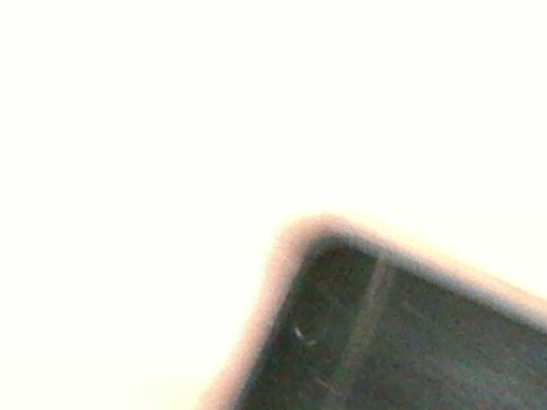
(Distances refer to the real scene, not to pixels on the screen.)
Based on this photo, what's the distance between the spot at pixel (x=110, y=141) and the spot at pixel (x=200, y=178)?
~0.042 m
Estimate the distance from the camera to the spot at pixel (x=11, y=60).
~0.300 m
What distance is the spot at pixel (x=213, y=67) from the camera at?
~0.294 m
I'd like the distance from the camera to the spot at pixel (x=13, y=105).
~0.304 m
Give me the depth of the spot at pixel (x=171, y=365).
~0.321 m
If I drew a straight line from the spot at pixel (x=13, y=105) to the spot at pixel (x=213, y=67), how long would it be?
~0.090 m
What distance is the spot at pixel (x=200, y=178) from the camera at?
~0.303 m
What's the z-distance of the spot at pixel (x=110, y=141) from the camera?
~0.303 m
